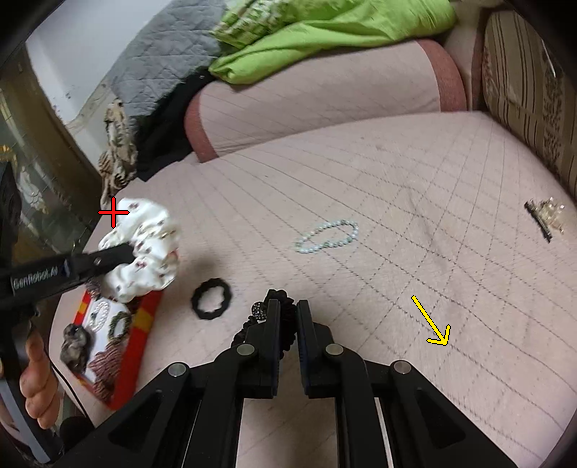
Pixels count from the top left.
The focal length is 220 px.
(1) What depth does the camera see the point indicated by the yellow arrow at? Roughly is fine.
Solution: 5 in
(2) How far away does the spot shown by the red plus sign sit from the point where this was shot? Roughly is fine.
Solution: 25 in
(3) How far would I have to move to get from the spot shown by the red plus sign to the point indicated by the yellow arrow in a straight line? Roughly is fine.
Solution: 38 in
